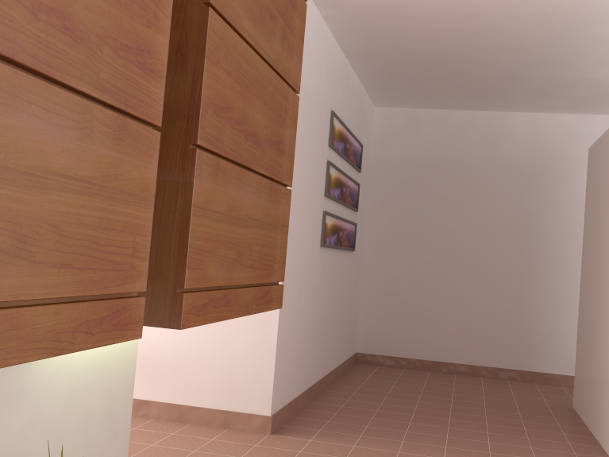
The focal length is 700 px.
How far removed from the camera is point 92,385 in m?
2.00

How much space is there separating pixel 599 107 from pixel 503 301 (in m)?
1.94

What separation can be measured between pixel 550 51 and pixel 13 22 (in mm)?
4348

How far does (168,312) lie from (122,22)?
2.23 feet

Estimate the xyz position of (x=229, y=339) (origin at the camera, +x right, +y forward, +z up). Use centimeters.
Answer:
(-42, 397, -62)

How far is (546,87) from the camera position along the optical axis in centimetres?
561

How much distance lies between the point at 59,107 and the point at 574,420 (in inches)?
183

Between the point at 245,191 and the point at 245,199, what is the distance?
0.02m

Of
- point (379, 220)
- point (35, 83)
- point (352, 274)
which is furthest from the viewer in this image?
point (379, 220)

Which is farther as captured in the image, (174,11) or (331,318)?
(331,318)

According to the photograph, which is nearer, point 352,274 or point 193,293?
point 193,293

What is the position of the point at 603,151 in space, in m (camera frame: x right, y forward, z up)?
(2.05, 4.76, 0.53)

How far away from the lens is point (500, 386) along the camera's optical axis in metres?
6.05

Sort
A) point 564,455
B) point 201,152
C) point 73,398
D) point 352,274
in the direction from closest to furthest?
point 201,152 < point 73,398 < point 564,455 < point 352,274

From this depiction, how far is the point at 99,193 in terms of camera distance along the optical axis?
1.25 metres

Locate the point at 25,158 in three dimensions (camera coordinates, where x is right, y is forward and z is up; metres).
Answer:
(-0.41, 1.04, 0.10)

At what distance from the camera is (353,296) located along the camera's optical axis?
642 centimetres

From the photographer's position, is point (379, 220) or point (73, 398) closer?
point (73, 398)

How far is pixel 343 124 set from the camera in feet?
17.3

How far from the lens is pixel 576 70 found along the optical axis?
508cm

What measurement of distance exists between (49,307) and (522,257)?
5.90 meters

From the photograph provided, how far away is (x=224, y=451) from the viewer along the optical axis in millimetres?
3504

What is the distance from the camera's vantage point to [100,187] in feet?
4.09
